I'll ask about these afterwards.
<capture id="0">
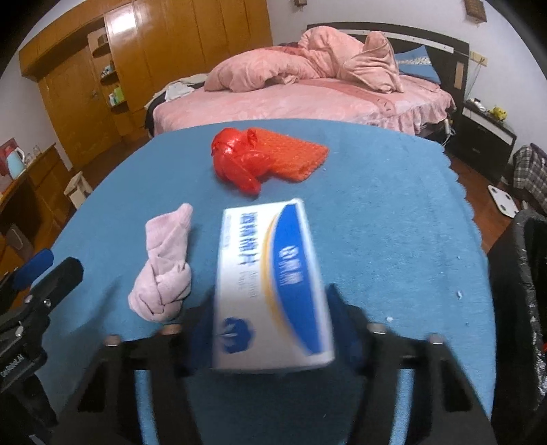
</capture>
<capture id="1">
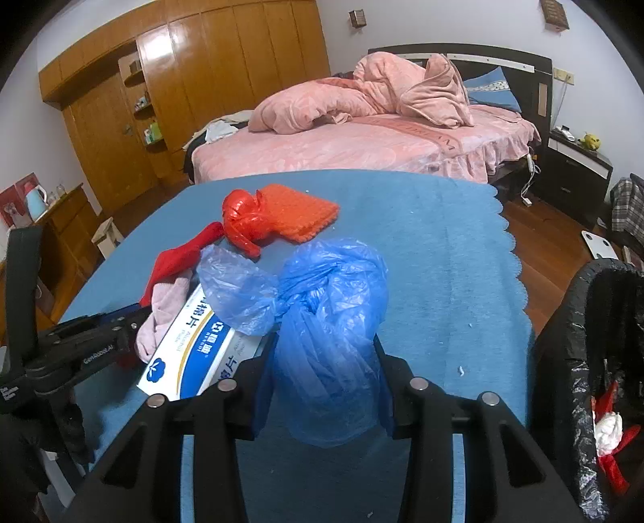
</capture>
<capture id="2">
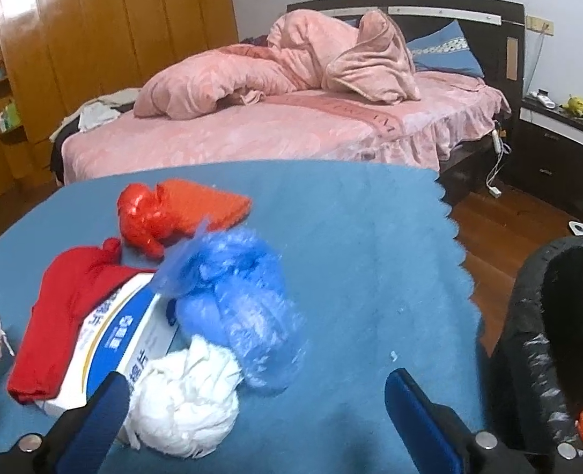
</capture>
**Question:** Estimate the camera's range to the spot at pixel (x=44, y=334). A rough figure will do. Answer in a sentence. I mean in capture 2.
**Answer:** The z-distance from the camera to the spot at pixel (x=44, y=334) is 14 cm.

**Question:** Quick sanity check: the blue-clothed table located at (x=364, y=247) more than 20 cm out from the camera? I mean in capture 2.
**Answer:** Yes.

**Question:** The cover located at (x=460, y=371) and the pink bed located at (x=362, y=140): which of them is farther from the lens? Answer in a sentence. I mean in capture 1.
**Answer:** Between the cover located at (x=460, y=371) and the pink bed located at (x=362, y=140), the greater distance from the camera belongs to the pink bed.

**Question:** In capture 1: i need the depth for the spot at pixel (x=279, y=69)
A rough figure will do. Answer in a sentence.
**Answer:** Measured from the camera, the spot at pixel (x=279, y=69) is 228 cm away.

